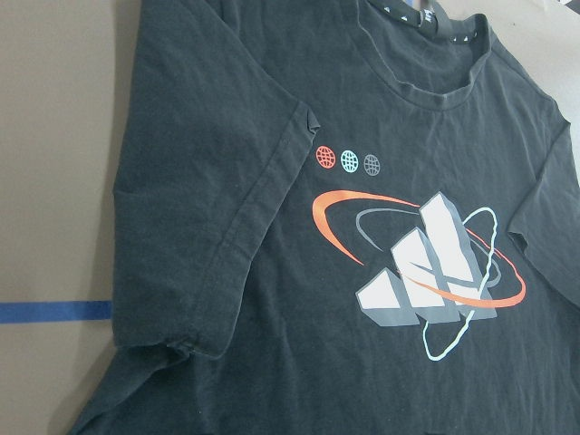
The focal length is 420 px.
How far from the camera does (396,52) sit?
379mm

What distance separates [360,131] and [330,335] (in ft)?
0.530

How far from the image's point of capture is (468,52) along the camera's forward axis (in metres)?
0.445

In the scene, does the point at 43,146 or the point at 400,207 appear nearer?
the point at 43,146

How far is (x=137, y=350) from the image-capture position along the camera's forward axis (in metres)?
0.221

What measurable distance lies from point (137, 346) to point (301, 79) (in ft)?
0.710

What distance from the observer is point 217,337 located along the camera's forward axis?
0.228 metres

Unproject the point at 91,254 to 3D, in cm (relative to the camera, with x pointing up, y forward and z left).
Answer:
(-1.8, 22.6, 10.7)

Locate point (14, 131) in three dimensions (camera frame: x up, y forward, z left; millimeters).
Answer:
(45, 216, 142)

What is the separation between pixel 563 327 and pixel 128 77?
1.563 ft

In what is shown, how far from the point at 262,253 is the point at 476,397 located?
23.4 centimetres

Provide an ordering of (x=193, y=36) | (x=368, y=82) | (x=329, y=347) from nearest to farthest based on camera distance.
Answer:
(x=193, y=36) < (x=329, y=347) < (x=368, y=82)

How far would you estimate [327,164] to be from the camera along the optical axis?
1.041 ft

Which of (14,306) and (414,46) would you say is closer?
(14,306)

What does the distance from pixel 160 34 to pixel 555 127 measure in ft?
1.553

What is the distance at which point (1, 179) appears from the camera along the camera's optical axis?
20.9 cm

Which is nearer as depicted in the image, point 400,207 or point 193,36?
point 193,36

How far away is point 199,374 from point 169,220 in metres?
0.090

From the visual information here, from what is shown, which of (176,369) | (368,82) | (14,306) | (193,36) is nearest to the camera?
(14,306)

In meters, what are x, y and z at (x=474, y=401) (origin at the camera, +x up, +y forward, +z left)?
(-0.154, 0.357, -0.156)

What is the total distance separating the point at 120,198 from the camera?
0.230 m

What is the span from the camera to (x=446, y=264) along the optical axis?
371 mm

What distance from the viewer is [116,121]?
24.4 centimetres
